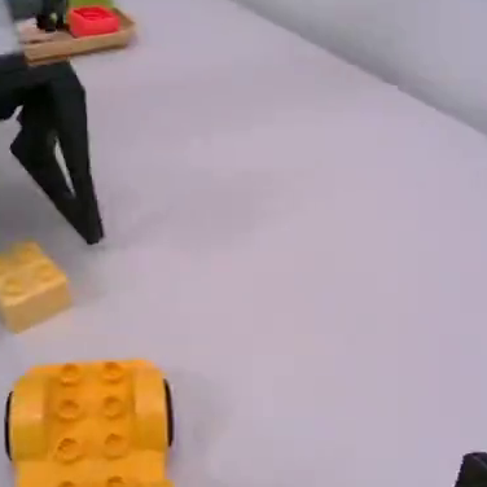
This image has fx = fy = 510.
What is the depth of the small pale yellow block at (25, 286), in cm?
24.8
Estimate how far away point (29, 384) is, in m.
0.189
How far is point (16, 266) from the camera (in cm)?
24.1
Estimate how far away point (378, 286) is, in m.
0.290
